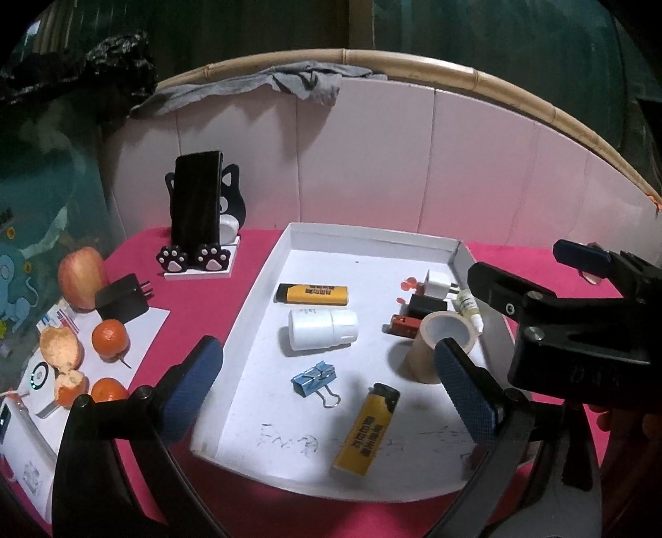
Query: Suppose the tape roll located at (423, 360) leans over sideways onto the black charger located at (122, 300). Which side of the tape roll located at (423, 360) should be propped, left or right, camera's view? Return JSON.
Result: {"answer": "left"}
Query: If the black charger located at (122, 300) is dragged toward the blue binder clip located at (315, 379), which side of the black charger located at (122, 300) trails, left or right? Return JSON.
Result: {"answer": "left"}
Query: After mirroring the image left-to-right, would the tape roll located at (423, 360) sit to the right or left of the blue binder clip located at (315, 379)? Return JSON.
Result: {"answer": "left"}
